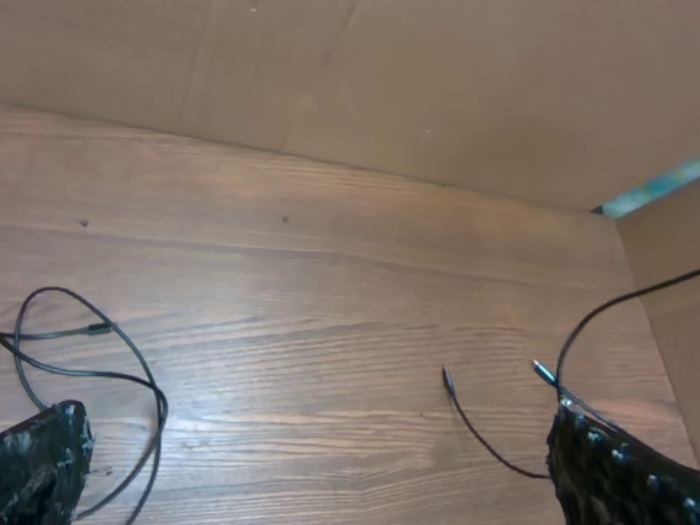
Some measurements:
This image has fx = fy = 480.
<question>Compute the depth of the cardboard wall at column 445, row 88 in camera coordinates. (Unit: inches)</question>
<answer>That's 25 in.</answer>
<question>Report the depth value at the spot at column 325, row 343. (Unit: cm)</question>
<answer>It's 63 cm away.</answer>
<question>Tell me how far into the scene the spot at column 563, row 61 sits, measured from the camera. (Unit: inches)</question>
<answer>The depth is 24 in.</answer>
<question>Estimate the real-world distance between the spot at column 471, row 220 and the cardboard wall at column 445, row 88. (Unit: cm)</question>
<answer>Close to 28 cm.</answer>
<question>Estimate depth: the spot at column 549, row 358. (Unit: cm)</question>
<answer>Looks like 79 cm.</answer>
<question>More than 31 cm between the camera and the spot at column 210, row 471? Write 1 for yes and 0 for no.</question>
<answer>1</answer>
